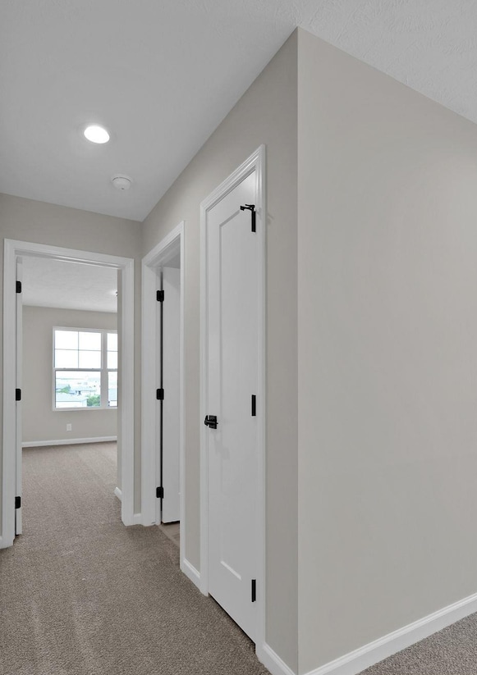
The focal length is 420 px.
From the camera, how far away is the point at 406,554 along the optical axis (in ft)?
6.16

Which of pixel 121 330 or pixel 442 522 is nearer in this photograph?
pixel 442 522

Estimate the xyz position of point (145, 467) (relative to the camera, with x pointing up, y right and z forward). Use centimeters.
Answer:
(-106, -75, 335)

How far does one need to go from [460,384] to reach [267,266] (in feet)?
4.00

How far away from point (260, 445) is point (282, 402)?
25cm

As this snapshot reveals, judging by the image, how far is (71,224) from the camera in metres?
3.29

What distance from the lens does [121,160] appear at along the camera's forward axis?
2.58 meters

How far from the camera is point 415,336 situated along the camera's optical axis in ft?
6.44

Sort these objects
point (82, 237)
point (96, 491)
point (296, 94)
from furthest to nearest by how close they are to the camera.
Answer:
point (96, 491) → point (82, 237) → point (296, 94)

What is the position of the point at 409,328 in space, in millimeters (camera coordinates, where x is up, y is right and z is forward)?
(42, 790, 1941)

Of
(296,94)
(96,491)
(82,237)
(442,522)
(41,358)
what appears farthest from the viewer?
(41,358)

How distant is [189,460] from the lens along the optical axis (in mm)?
2536

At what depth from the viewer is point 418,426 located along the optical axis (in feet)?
6.43

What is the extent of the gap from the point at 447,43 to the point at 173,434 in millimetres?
2995

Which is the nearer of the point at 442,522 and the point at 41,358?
the point at 442,522

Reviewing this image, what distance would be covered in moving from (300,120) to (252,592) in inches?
78.5

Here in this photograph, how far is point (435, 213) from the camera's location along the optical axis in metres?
2.09

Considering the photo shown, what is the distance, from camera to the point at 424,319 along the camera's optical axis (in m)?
2.01

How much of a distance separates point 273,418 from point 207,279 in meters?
0.97

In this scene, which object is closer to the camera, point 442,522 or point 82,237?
point 442,522

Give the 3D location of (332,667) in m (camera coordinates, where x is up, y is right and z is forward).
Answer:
(-1.27, 0.36, 1.61)

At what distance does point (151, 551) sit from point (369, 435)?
190cm

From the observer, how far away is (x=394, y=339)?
1.88 m
